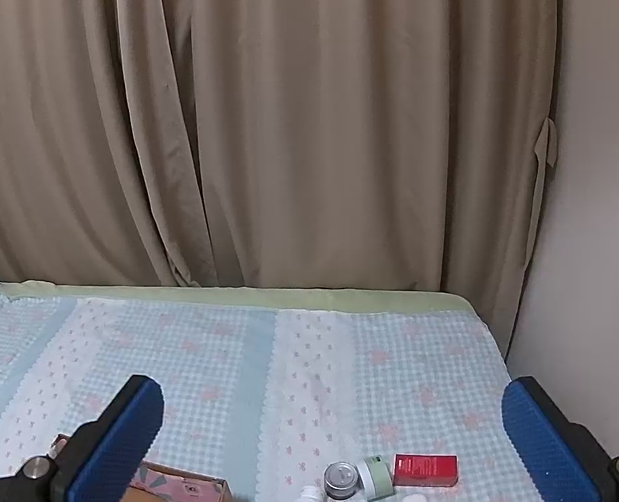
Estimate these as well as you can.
1. please estimate depth for the spot at pixel (x=77, y=0)
Tell me briefly.
It's roughly 0.675 m from the lens.
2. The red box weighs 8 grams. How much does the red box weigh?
8 grams
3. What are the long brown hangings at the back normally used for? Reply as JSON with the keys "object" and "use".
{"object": "curtains", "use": "covering a window to block light and give privacy"}
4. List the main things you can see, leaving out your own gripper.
Curtains, patterned cloth, red box, small containers, cardboard box, wall
5. When you look at this picture and think about how far things are from the camera, which would you say is nearer, the spot at pixel (x=311, y=226) or the red box at pixel (x=424, y=469)? Tell me briefly.
It's the red box at pixel (x=424, y=469).
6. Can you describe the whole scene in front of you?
A surface covered with a pale blue and white patterned cloth stands in front of long brown curtains, with a plain pale wall on the right. A few small items, including a red box and some small containers, sit near the bottom of the view, and part of an open cardboard box shows at the lower left. Two blue and black gripper fingers reach in from the sides.
7. Can you tell me whether the spot at pixel (x=261, y=475) or the spot at pixel (x=332, y=403) is closer to the camera? Tell me briefly.
The spot at pixel (x=261, y=475), I think.
8. Guess how far the spot at pixel (x=511, y=29) is from the lens. Tell me briefly.
Around 0.745 m.
